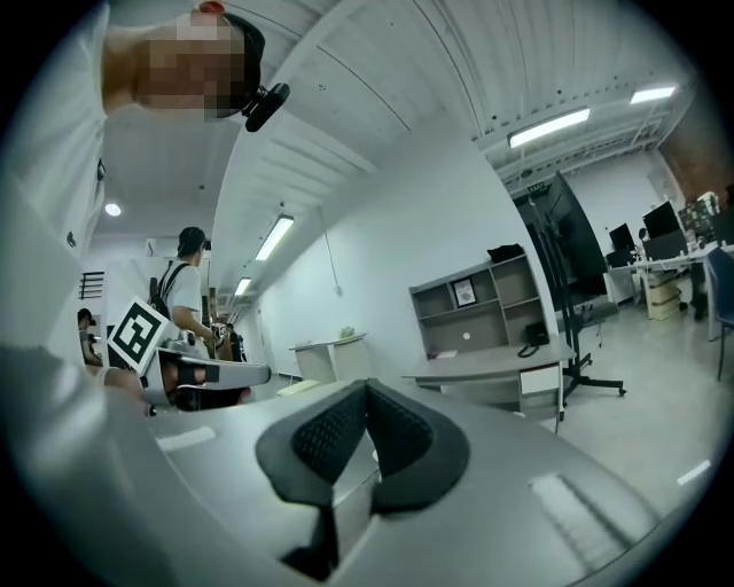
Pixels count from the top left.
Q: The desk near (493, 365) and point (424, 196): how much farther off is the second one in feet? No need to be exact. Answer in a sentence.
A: Behind the desk near (493, 365), at a greater camera distance, sits point (424, 196), by 2 feet.
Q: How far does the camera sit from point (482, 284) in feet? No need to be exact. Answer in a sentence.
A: The photo places point (482, 284) at a depth of 4 feet.
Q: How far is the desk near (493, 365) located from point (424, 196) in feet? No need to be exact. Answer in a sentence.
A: The distance from the desk near (493, 365) to point (424, 196) is 5 feet.
